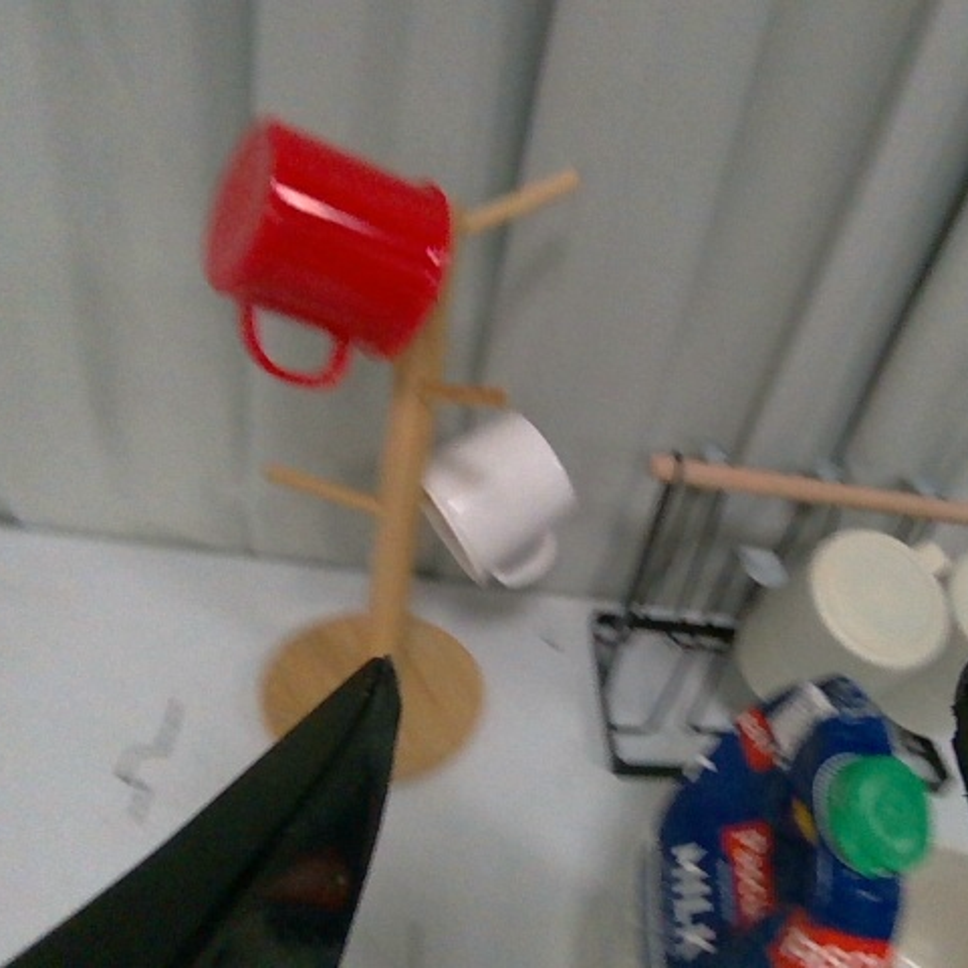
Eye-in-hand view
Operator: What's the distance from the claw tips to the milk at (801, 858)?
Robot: The fingertips are 0.174 m from the milk at (801, 858).
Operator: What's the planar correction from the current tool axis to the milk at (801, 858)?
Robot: The alignment correction needed for the milk at (801, 858) in the end effector's frame is 0.056 m right and 0.146 m down.
